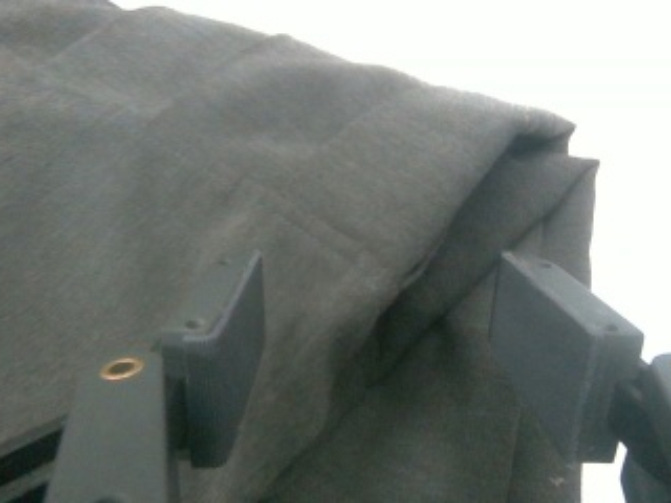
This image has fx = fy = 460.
Between the point at (110, 386) and the point at (202, 114), the one more in the foreground is the point at (110, 386).
The camera is separated from the point at (87, 242) by 0.183 m.
From the viewpoint of this photo, the point at (11, 223) is 0.185 m away.
Seen from the camera, the point at (439, 198) lies at a depth of 0.133 m.
Straight-line distance, the point at (110, 386) to the point at (202, 114): 0.142 m.
The distance separating the point at (439, 198) and the point at (11, 223) is roughly 0.171 m.
Judging by eye, the point at (428, 460) is 0.128 m from the camera.
